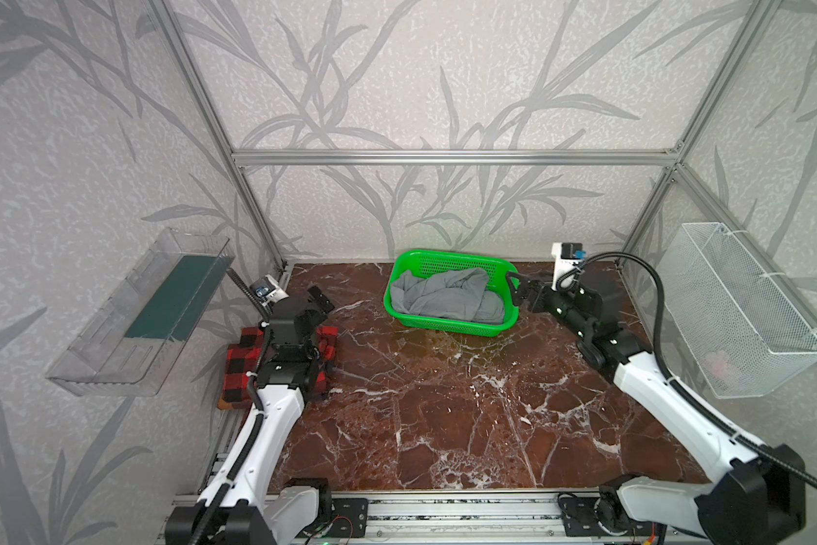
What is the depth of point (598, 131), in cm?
94.5
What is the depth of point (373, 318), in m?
1.099
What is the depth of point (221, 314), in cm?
96.8
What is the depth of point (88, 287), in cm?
59.6
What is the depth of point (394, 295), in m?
1.019
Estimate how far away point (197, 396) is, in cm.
86.7
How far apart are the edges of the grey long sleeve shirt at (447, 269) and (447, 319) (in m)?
0.153
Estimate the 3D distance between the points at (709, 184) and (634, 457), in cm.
69.6
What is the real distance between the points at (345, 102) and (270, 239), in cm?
53.0
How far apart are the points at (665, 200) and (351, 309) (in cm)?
99.9
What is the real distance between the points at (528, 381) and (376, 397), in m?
0.408
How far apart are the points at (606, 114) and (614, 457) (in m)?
0.843
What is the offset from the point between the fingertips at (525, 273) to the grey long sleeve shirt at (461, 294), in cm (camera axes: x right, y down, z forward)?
-11.8, 4.7, 31.2
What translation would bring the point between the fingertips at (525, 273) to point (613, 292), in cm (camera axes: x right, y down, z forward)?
8.5, 4.1, -21.2
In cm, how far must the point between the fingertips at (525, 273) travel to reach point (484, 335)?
31.1
